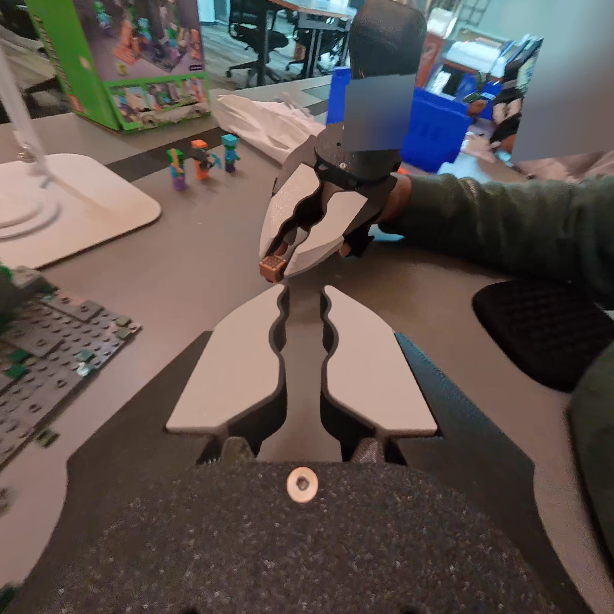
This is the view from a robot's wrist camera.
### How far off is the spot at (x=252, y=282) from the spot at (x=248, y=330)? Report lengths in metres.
~0.164 metres

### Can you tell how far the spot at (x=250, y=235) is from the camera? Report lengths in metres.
0.295 metres or so.

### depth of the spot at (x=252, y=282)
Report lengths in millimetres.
Estimated at 252 millimetres.

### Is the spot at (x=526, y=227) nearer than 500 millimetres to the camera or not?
Yes.

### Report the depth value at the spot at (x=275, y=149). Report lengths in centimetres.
About 39.3 centimetres.

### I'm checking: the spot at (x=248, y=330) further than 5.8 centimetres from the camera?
Yes.

